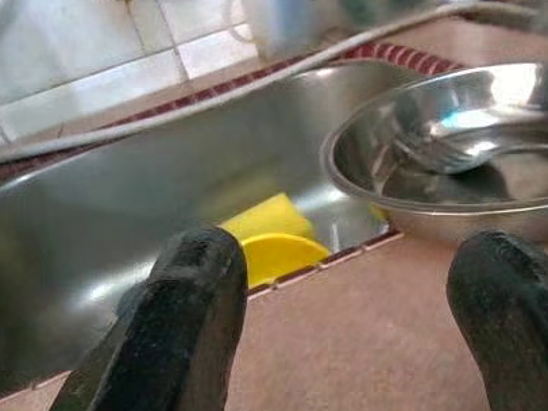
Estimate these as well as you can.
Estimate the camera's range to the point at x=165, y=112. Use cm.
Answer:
approx. 50.4 centimetres
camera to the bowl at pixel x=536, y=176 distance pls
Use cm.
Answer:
approx. 23.1 centimetres
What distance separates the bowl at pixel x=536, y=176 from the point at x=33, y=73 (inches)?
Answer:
approx. 18.9 inches
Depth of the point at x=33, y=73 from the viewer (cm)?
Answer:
approx. 54.1 centimetres
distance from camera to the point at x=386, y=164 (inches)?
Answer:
approx. 10.5 inches
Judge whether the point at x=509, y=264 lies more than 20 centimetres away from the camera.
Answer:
no
